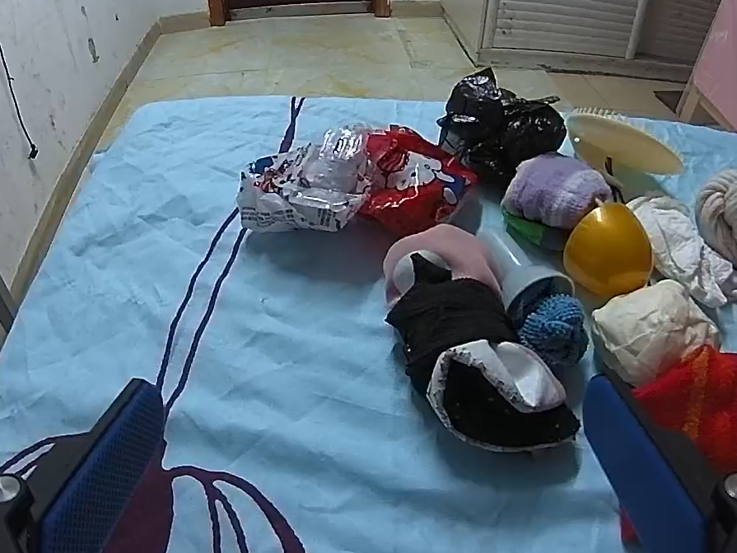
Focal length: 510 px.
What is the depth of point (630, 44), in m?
1.957
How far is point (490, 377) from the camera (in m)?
0.147
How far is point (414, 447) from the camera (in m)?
0.170
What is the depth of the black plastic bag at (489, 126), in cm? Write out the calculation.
True size ≈ 6.3 cm
Edges: (445, 106), (547, 153)
Apparent size = √((547 − 445)² + (153 − 106)²) = 112 px
Distance = focal length × true size / apparent size = 510 × 6.3 / 112 = 28.7 cm
